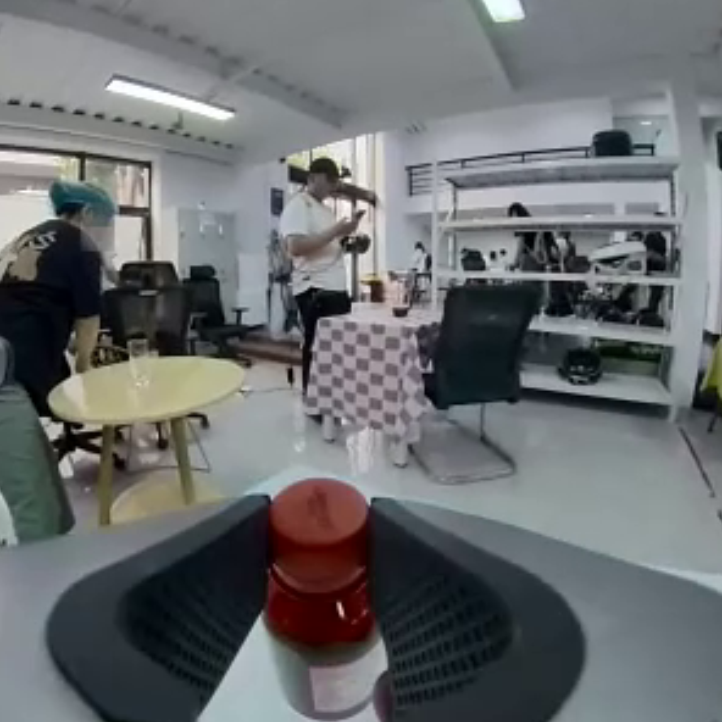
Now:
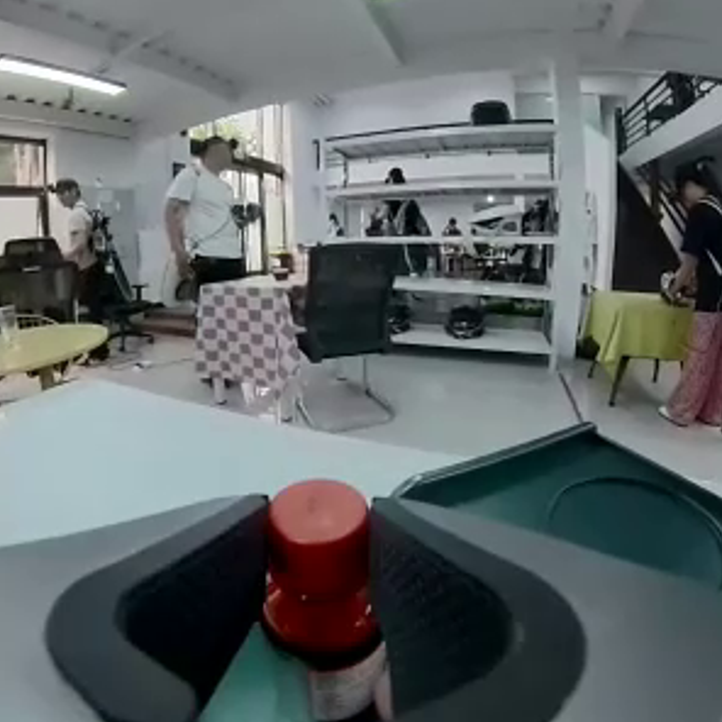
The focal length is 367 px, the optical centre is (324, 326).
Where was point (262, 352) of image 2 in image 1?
[381, 393]
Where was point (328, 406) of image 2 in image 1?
[444, 452]
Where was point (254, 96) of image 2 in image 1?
[358, 123]
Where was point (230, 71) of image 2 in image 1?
[336, 98]
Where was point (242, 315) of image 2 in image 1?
[362, 353]
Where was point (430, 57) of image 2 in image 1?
[544, 83]
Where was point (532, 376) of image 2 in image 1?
[650, 428]
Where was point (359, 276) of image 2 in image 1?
[494, 319]
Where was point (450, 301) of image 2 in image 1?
[564, 342]
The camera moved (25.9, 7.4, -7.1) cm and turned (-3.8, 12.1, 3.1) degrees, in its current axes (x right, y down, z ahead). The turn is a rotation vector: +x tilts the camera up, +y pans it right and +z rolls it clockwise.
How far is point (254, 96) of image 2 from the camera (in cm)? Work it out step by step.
Match in image 1: (358, 123)
Lens distortion: too large to triangulate
Depth by eye ≈ 383.6 cm
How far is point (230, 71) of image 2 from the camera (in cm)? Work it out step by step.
Match in image 1: (336, 98)
Lens distortion: too large to triangulate
Depth by eye ≈ 346.7 cm
